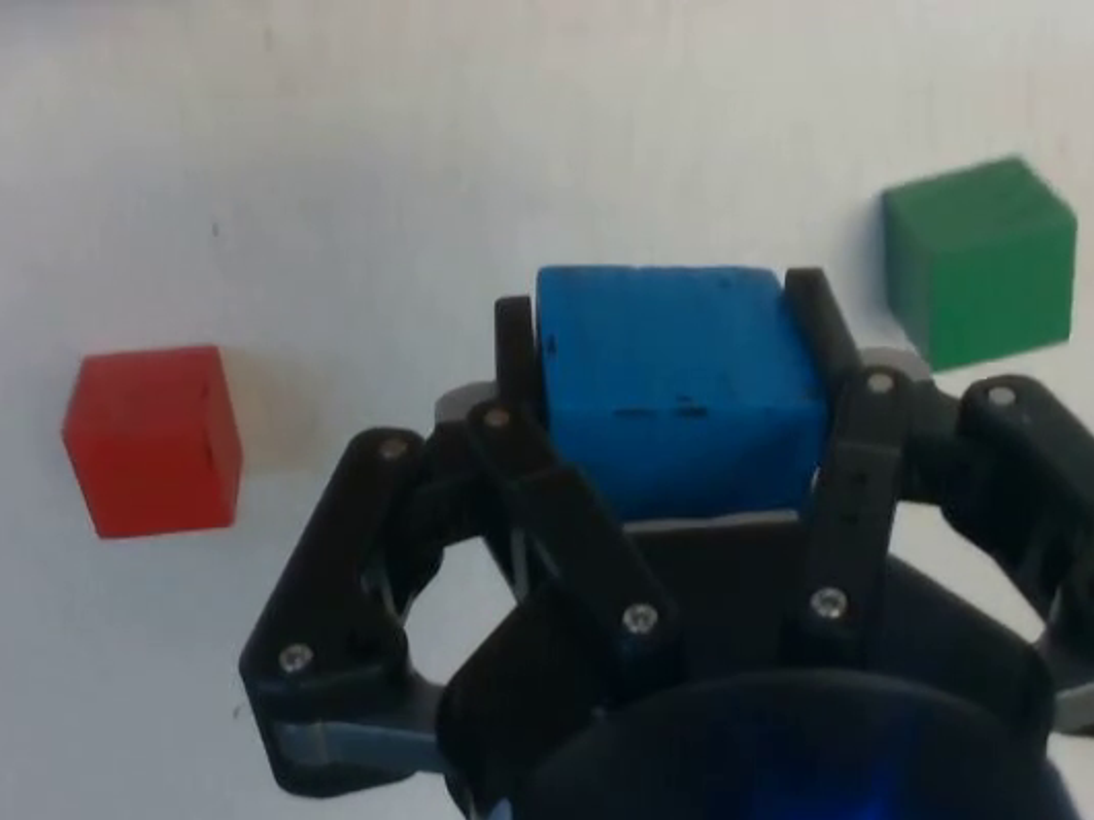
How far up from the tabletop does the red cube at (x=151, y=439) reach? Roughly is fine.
It stands 53 mm high.
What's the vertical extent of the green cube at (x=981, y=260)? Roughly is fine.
It stands 45 mm high.
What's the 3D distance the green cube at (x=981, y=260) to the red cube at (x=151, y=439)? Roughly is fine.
About 288 mm.
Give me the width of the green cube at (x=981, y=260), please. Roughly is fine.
Around 66 mm across.
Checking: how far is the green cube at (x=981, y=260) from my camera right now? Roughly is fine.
It's 423 mm away.
